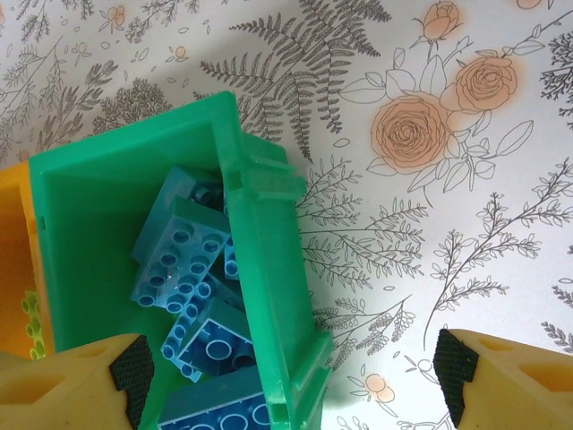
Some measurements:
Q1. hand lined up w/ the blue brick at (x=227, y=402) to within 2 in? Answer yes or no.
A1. no

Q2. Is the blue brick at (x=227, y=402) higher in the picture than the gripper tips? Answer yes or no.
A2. no

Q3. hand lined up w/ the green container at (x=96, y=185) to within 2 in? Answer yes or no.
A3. no

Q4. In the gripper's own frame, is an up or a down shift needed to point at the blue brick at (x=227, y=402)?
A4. down

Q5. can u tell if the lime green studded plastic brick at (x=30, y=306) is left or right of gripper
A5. left

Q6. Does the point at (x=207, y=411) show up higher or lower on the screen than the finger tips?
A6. lower

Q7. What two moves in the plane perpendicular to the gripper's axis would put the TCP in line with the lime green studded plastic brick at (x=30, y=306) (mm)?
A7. left by 165 mm / down by 74 mm

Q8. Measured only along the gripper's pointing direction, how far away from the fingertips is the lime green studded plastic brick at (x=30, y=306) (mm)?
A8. 106 mm

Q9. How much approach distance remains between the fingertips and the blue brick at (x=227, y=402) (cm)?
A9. 3.7 cm

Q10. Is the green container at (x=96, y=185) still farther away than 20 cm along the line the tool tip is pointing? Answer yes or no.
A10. no

